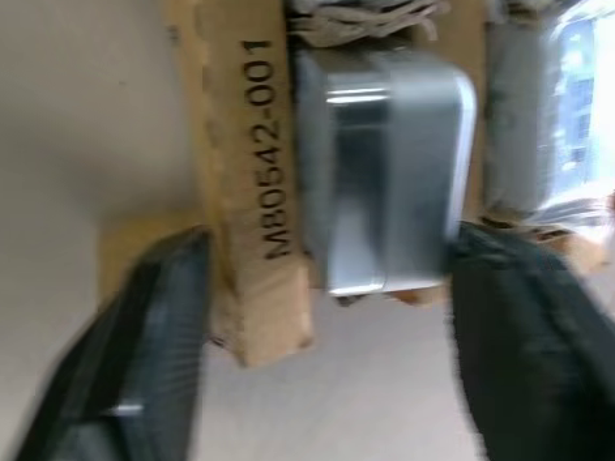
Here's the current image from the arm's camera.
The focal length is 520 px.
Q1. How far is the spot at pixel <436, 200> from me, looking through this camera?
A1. 8.6 cm

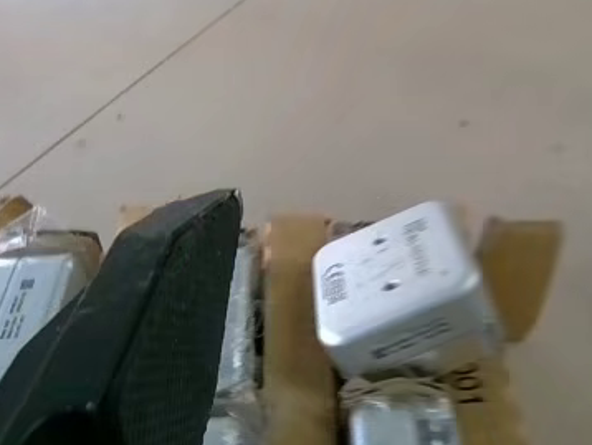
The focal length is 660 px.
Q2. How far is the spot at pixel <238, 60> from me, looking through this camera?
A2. 33.1 cm

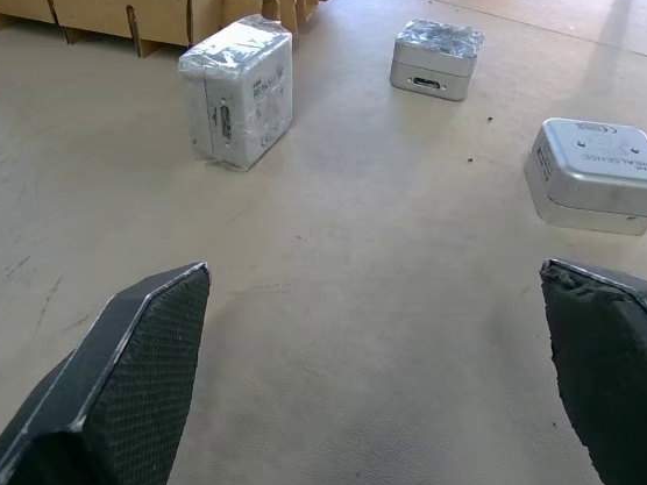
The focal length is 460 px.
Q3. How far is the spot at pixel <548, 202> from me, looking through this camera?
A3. 16.0 cm

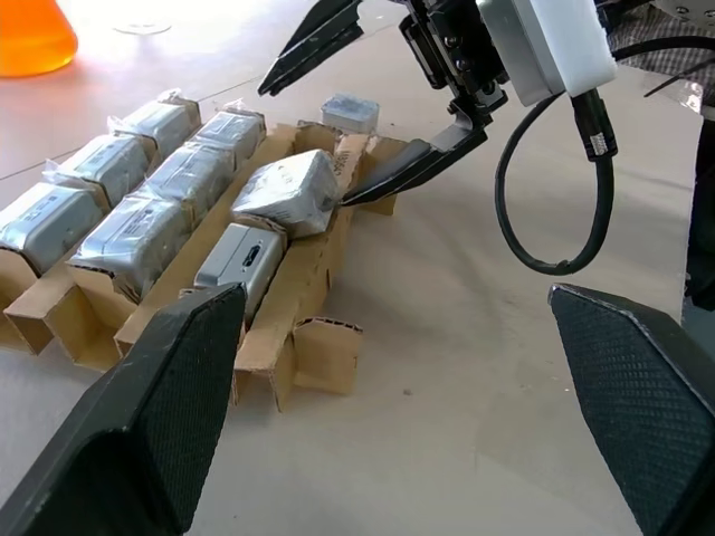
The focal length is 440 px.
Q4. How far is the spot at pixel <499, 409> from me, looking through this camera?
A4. 18.2 cm

